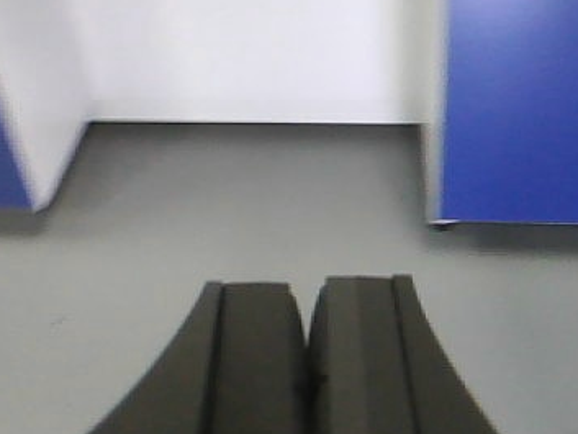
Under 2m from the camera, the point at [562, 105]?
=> Yes
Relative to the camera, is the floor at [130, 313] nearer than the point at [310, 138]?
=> Yes
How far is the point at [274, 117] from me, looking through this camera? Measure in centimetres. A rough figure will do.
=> 161
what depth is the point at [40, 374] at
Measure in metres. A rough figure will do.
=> 1.22
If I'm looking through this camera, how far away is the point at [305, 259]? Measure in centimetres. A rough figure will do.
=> 136
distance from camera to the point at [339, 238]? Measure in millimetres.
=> 1395
